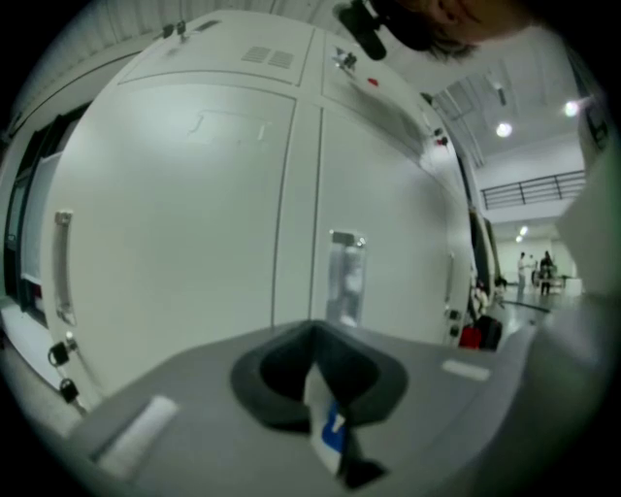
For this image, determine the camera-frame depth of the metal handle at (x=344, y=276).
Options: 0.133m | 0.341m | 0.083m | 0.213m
0.133m
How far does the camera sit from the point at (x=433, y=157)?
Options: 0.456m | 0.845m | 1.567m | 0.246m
0.246m
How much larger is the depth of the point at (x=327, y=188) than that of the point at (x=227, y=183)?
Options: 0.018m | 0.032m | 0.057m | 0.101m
0.032m
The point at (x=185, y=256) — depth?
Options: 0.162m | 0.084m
0.084m
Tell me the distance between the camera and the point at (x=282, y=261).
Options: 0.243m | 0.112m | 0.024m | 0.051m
0.112m
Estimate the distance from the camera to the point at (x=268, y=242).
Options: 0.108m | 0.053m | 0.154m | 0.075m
0.108m
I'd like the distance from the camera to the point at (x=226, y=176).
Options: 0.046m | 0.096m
0.096m
